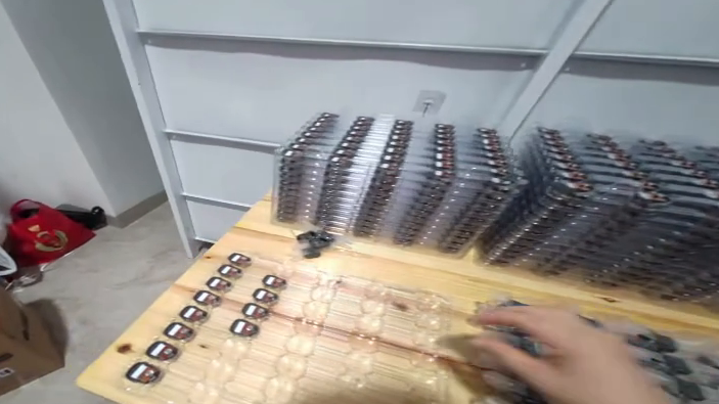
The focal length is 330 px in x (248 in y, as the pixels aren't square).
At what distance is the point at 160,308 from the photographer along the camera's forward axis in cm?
35.0

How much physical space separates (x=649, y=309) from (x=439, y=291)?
27.6 centimetres

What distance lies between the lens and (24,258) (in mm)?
1113

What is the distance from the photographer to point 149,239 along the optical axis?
5.131 feet

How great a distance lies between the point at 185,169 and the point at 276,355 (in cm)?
101.9

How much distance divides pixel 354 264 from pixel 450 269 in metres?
0.151

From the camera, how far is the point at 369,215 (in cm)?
57.1

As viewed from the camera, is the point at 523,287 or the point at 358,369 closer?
the point at 358,369

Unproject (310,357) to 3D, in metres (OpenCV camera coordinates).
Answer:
(-0.050, 0.237, 0.340)

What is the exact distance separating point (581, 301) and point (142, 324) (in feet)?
2.034

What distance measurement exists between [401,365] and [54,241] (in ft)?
5.355

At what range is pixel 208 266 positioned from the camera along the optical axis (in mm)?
444

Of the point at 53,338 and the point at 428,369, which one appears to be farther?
the point at 53,338

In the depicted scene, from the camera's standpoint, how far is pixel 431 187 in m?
0.520

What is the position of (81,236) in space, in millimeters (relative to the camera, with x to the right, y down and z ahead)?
(-1344, 189, 1311)

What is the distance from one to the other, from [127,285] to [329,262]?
134.0 cm

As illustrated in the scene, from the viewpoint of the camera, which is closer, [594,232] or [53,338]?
[594,232]

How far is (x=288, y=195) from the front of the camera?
1.852ft

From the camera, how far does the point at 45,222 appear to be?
1.144 metres

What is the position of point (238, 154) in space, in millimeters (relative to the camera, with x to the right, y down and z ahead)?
(-443, -236, 1209)

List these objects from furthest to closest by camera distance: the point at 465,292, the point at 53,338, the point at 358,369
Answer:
1. the point at 53,338
2. the point at 465,292
3. the point at 358,369

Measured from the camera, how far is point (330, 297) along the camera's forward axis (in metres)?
0.437

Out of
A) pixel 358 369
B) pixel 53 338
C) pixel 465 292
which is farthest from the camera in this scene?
pixel 53 338
